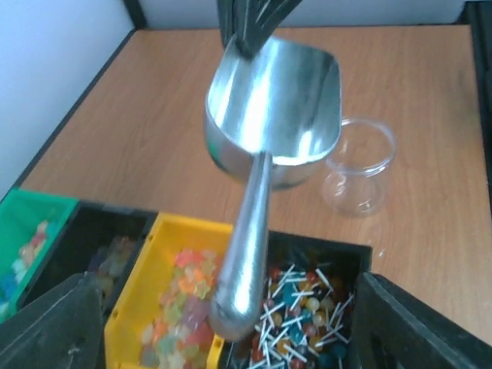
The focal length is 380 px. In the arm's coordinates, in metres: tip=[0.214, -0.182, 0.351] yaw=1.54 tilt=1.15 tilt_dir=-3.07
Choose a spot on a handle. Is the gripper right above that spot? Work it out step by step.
Handle: pixel (236, 303)
Where the gripper would land: (228, 299)
Gap right in the image ≈ 0.003 m
Gap up in the image ≈ -0.004 m
Image right, in the arm's axes = (cos(yaw), sin(yaw)) = (cos(1.54), sin(1.54)) = (0.031, 1.000)
Image up, in the arm's axes = (-sin(yaw), cos(yaw)) = (-1.000, 0.031)
Move = gap right · image right + gap up · image up = 0.003 · (0.031, 1.000) + (-0.004) · (-1.000, 0.031) = (0.004, 0.003) m
Target = tip + move = (0.214, -0.182) + (0.004, 0.003) = (0.218, -0.179) m
Distance to move = √(0.004² + 0.003²) = 0.005 m
Lined up (within 0.02 m)? 0.005 < 0.02, so yes
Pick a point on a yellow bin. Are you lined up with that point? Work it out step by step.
Yellow bin: pixel (174, 233)
Where the gripper would land: (228, 299)
Gap right in the image ≈ -0.131 m
Gap up in the image ≈ 0.196 m
Image right, in the arm's axes = (cos(yaw), sin(yaw)) = (cos(1.54), sin(1.54)) = (0.031, 1.000)
Image up, in the arm's axes = (-sin(yaw), cos(yaw)) = (-1.000, 0.031)
Move = gap right · image right + gap up · image up = -0.131 · (0.031, 1.000) + 0.196 · (-1.000, 0.031) = (-0.200, -0.125) m
Target = tip + move = (0.214, -0.182) + (-0.200, -0.125) = (0.014, -0.307) m
Distance to move = √((-0.200)² + (-0.125)²) = 0.236 m
Lined up (within 0.02 m)? 0.236 ≥ 0.02, so no
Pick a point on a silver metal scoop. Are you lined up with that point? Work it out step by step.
Silver metal scoop: pixel (273, 104)
Where the gripper would land: (228, 299)
Gap right in the image ≈ 0.015 m
Gap up in the image ≈ 0.114 m
Image right, in the arm's axes = (cos(yaw), sin(yaw)) = (cos(1.54), sin(1.54)) = (0.031, 1.000)
Image up, in the arm's axes = (-sin(yaw), cos(yaw)) = (-1.000, 0.031)
Move = gap right · image right + gap up · image up = 0.015 · (0.031, 1.000) + 0.114 · (-1.000, 0.031) = (-0.114, 0.019) m
Target = tip + move = (0.214, -0.182) + (-0.114, 0.019) = (0.100, -0.163) m
Distance to move = √((-0.114)² + 0.019²) = 0.116 m
Lined up (within 0.02 m)? 0.116 ≥ 0.02, so no
